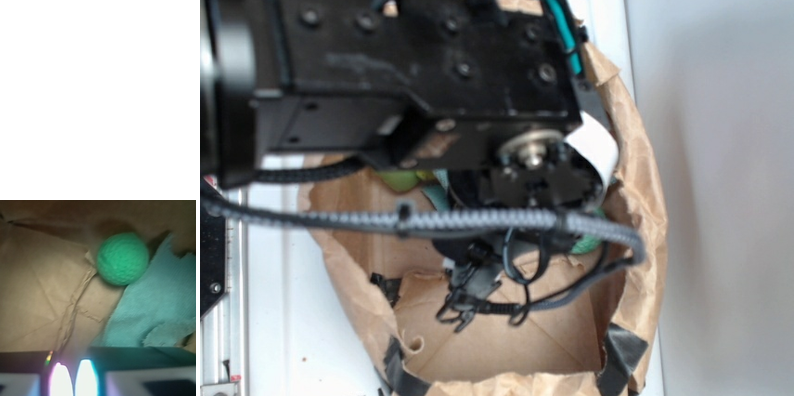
For the blue cloth at 170,307 and the green ball at 123,259, which is farther from the camera?
The blue cloth.
For pixel 111,259 and pixel 91,228, which is farther from the camera?
Pixel 91,228.
So how far is the green ball at 123,259 from the blue cloth at 170,307?
Approximately 63mm.
what depth is pixel 112,218 at
Approximately 142mm.
Straight-line distance, pixel 192,303 to pixel 72,231?
Approximately 121mm.
Find the distance between pixel 162,318 and the camera.
Approximately 155mm.
